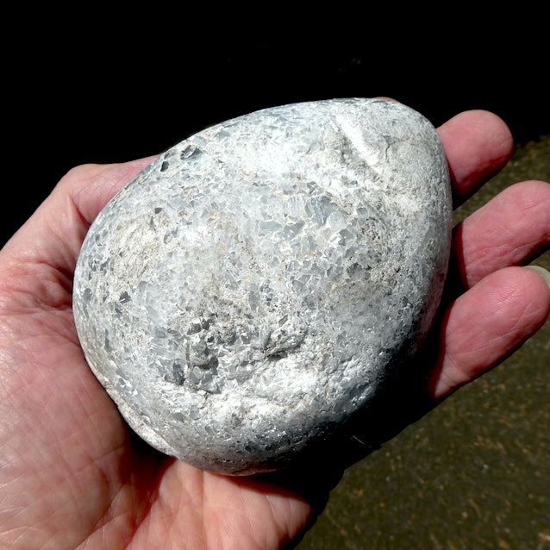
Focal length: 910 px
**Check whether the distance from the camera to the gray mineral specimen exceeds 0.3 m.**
No.

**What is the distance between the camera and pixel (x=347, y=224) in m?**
Pixel (x=347, y=224) has a depth from the camera of 0.223 m.

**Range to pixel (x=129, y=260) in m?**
Pixel (x=129, y=260) is at a depth of 0.227 m.

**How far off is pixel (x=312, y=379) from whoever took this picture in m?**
Pixel (x=312, y=379) sits 0.223 m from the camera.

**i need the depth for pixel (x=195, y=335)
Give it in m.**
The range from the camera to pixel (x=195, y=335) is 0.221 m.

